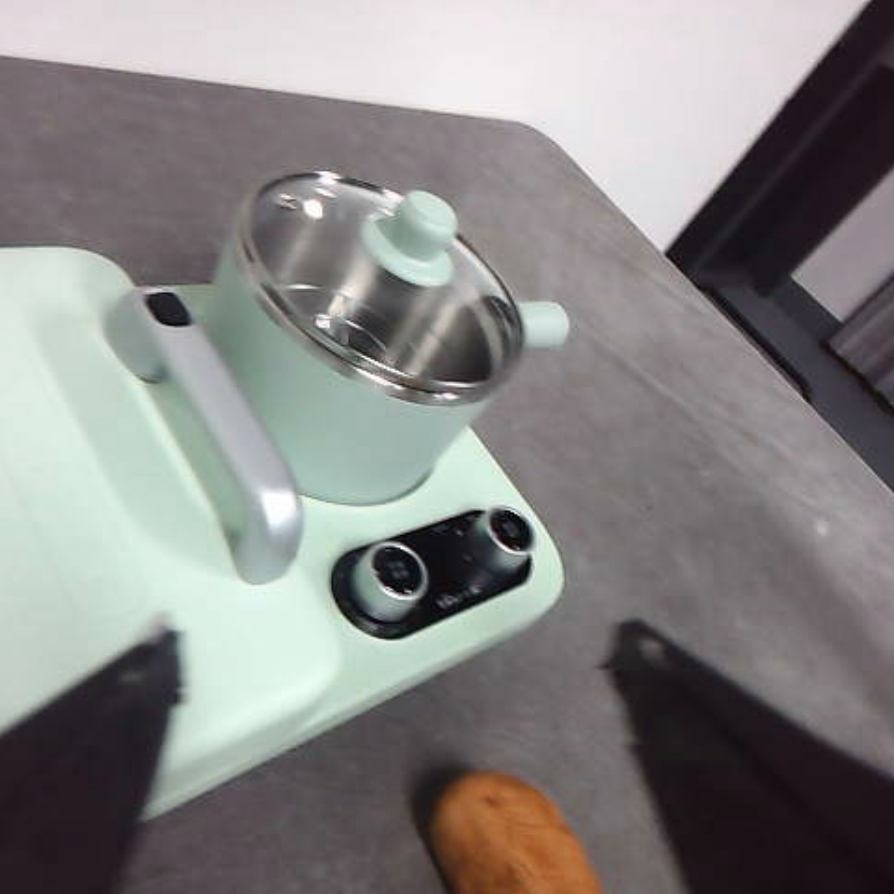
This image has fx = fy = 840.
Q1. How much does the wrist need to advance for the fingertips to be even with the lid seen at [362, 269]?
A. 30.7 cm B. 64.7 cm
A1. A. 30.7 cm

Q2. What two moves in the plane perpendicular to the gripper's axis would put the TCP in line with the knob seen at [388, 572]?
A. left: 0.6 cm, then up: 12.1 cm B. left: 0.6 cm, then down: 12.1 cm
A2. B. left: 0.6 cm, then down: 12.1 cm

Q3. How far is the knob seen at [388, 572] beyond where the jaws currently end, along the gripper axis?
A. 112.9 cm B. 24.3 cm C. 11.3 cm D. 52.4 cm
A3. B. 24.3 cm

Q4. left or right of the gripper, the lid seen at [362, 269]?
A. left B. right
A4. A. left

